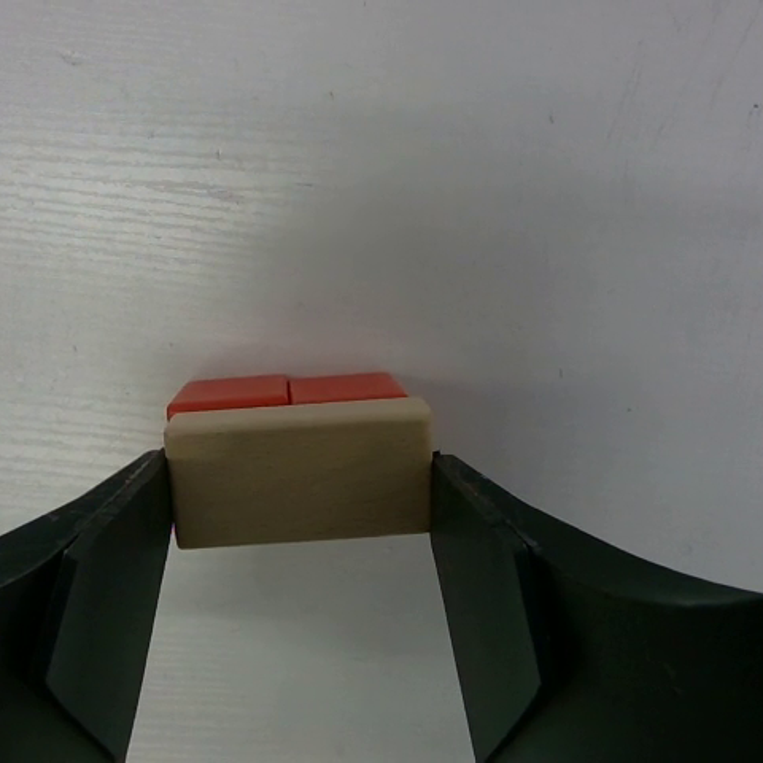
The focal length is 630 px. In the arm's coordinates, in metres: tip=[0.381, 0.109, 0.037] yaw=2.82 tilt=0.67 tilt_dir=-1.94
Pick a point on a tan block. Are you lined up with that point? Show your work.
Tan block: pixel (301, 491)
Going straight down, the gripper lands at: (298, 466)
Offset right in the image ~ 0.000 m
Offset up in the image ~ -0.004 m
Image right, in the arm's axes = (cos(yaw), sin(yaw)) = (cos(2.82), sin(2.82)) = (-0.949, 0.316)
Image up, in the arm's axes = (-sin(yaw), cos(yaw)) = (-0.316, -0.949)
Move = offset right * image right + offset up * image up = 0.000 * (-0.949, 0.316) + (-0.004) * (-0.316, -0.949) = (0.001, 0.004) m
New position = tip + move = (0.381, 0.109) + (0.001, 0.004) = (0.382, 0.113) m
Distance to move = sqrt(0.001**2 + 0.004**2) = 0.004 m
Lined up (within 0.02 m)? 0.004 < 0.02, so yes
